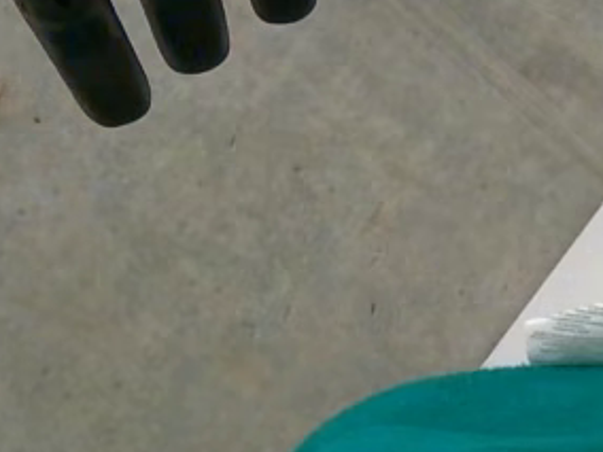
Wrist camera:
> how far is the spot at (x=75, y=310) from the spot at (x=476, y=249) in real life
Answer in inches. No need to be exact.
12
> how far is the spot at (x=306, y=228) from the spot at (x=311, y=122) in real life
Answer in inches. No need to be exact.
3
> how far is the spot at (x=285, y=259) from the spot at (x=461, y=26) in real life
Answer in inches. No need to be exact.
9
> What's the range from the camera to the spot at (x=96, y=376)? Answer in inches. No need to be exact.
25
